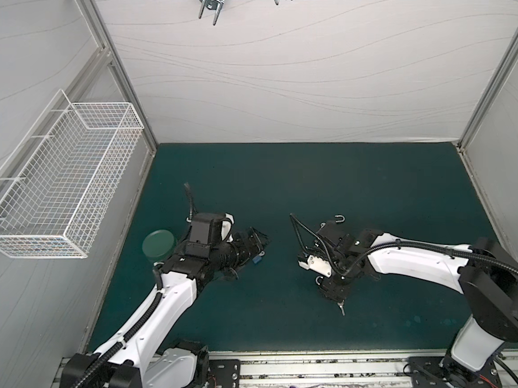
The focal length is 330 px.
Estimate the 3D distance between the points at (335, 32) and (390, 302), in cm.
77.2
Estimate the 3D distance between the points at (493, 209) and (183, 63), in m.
1.137
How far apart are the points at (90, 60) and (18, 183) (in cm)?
42.8
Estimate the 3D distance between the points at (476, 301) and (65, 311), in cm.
88.5
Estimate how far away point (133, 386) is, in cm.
39.9
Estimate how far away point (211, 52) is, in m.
0.982
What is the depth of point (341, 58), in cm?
99.3
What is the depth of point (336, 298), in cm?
77.9
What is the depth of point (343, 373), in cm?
76.6
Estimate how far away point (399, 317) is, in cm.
84.4
